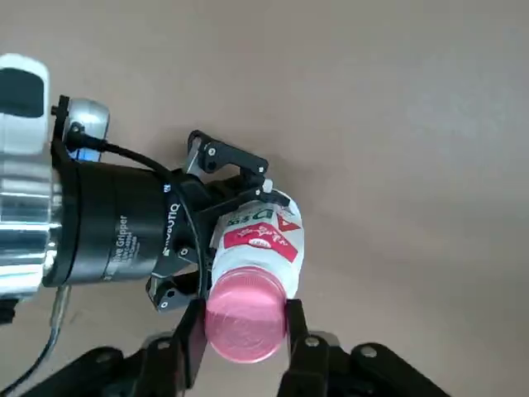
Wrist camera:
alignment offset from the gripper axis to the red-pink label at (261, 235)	right by 0.6 centimetres and up by 2.9 centimetres
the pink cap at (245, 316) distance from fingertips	1.0 centimetres
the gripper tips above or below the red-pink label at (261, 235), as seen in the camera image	below
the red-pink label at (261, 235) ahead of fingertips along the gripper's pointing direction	4.2 centimetres
